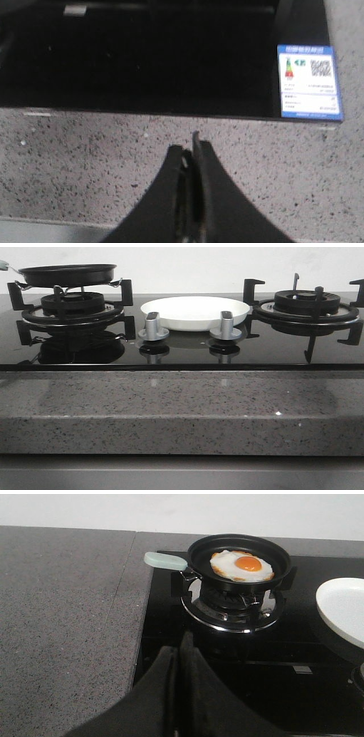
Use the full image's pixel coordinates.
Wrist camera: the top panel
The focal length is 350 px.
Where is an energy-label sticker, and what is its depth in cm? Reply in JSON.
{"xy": [308, 81], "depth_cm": 29.2}
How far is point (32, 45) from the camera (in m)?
0.323
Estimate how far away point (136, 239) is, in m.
0.065
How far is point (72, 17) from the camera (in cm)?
33.5
